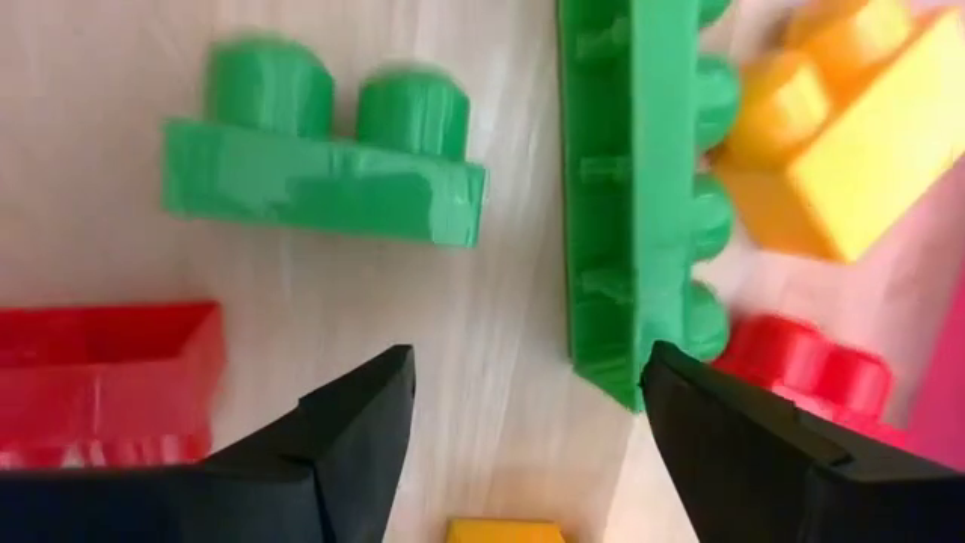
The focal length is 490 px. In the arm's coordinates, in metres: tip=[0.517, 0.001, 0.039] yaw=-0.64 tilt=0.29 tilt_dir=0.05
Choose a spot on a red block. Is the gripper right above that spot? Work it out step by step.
Red block: at (109, 368)
Spot straight below the gripper: (487, 310)
Gap right in the picture ≈ -0.087 m
Gap up in the picture ≈ 0.001 m
Picture right, in the arm's axes = (cos(yaw), sin(yaw)) = (cos(-0.64), sin(-0.64)) = (0.802, -0.597)
Picture up, in the arm's axes = (-sin(yaw), cos(yaw)) = (0.597, 0.802)
Move = gap right × picture right + gap up × picture up = -0.087 × (0.802, -0.597) + 0.001 × (0.597, 0.802) = (-0.069, 0.053) m
Goal = tip + move = (0.517, 0.001) + (-0.069, 0.053) = (0.448, 0.054) m
Length of the move = √((-0.069)² + 0.053²) = 0.087 m
Lined up (within 0.02 m)? 0.087 ≥ 0.02, so no
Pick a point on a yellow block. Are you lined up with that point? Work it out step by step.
Yellow block: at (846, 141)
Spot straight below the gripper: (487, 310)
Gap right in the picture ≈ 0.093 m
Gap up in the picture ≈ 0.051 m
Picture right, in the arm's axes = (cos(yaw), sin(yaw)) = (cos(-0.64), sin(-0.64)) = (0.802, -0.597)
Picture up, in the arm's axes = (-sin(yaw), cos(yaw)) = (0.597, 0.802)
Move = gap right × picture right + gap up × picture up = 0.093 × (0.802, -0.597) + 0.051 × (0.597, 0.802) = (0.105, -0.015) m
Goal = tip + move = (0.517, 0.001) + (0.105, -0.015) = (0.622, -0.014) m
Length of the move = √(0.105² + (-0.015)²) = 0.106 m
Lined up (within 0.02 m)? 0.106 ≥ 0.02, so no
